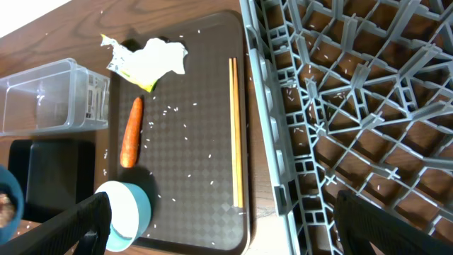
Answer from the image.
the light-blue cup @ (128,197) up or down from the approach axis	down
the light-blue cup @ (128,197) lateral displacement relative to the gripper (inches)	6.7 to the left
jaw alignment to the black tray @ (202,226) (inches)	1.5 to the left, 9.3 down
